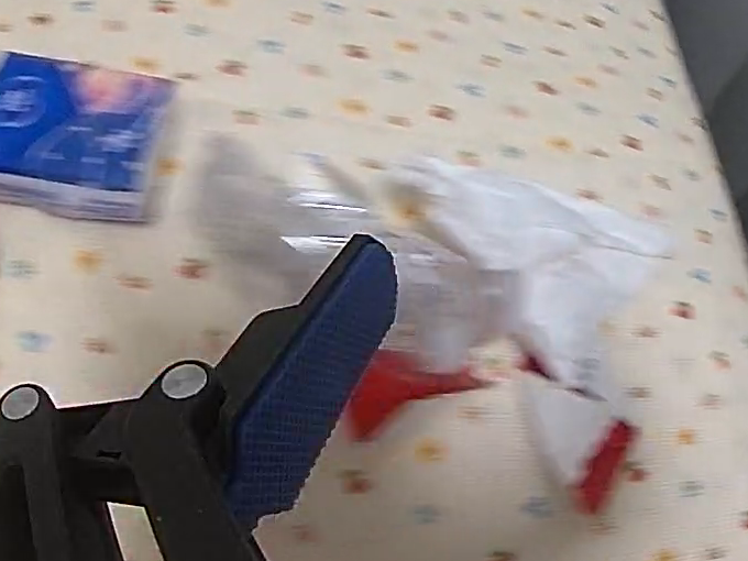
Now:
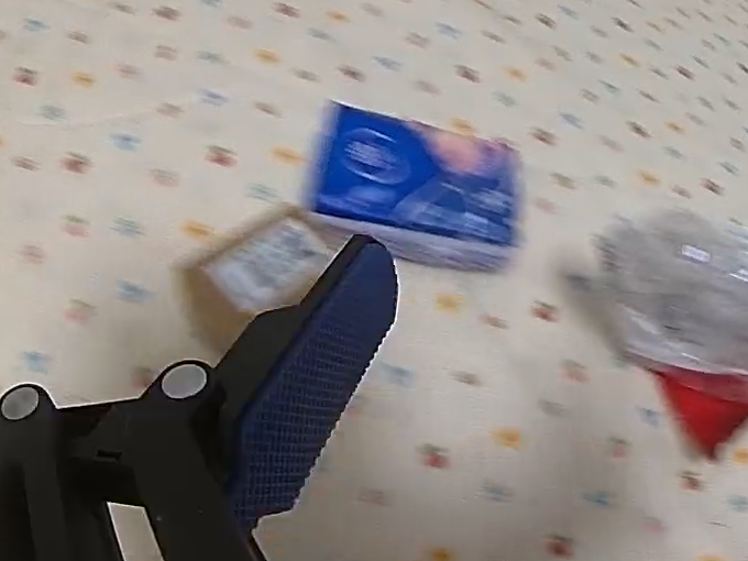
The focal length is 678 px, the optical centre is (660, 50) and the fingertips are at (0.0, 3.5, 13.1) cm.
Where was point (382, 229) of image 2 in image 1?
[17, 179]
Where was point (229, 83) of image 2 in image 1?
out of view
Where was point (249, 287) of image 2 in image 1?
out of view
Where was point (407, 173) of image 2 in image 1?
[39, 115]
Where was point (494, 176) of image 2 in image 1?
[133, 113]
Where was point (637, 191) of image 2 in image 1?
[335, 122]
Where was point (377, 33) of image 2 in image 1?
out of view
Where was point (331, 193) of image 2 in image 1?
out of view
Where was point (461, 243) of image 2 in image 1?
[84, 191]
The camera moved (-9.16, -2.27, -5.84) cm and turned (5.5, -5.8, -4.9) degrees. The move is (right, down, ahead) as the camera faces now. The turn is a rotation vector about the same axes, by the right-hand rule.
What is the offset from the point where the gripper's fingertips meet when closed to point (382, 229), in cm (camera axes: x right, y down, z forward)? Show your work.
In image 1: (17, 179)
Lens distortion: too large to triangulate
Depth by eye: about 20.3 cm
Right of the camera: about -9.1 cm
Down from the camera: about 5.9 cm
From the fingertips = (right, down, depth) - fingertips = (-9.1, 5.9, 20.3) - (0.0, 3.5, 13.1) = (-9.1, 2.4, 7.2) cm
Between the fingers? no
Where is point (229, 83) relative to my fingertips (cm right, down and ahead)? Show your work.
In image 1: out of view, so can't triangulate
Depth by eye: about 22.6 cm
Right of the camera: about -16.9 cm
Down from the camera: about 1.3 cm
From the fingertips = (right, down, depth) - fingertips = (-16.9, 1.3, 22.6) - (0.0, 3.5, 13.1) = (-16.9, -2.2, 9.5) cm
Between the fingers? no
